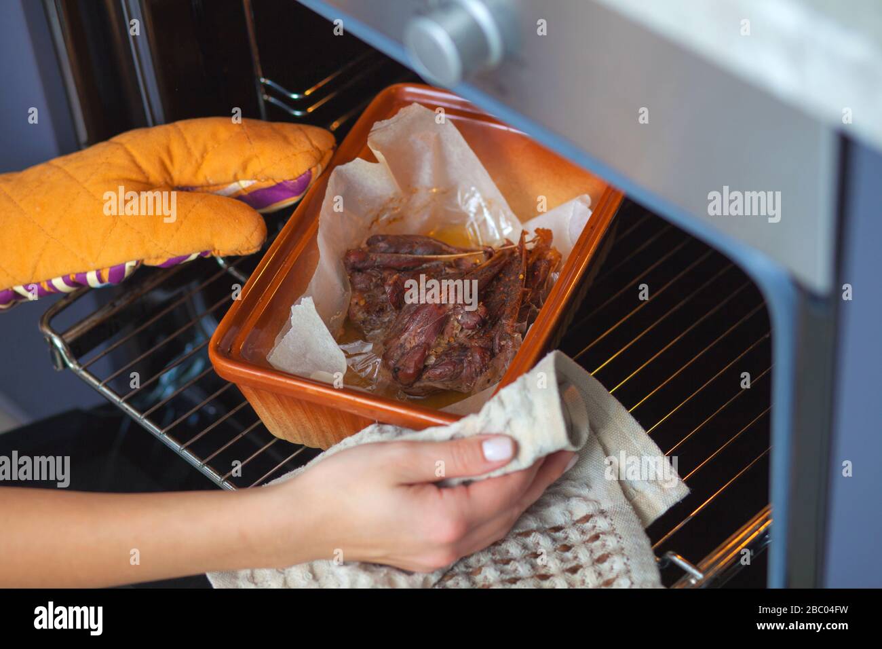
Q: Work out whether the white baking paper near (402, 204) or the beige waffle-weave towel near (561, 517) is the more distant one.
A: The white baking paper
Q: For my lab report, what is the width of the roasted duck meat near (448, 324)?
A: 11.8 cm
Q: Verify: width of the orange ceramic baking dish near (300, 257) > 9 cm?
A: Yes
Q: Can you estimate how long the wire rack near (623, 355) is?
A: 45.3 cm
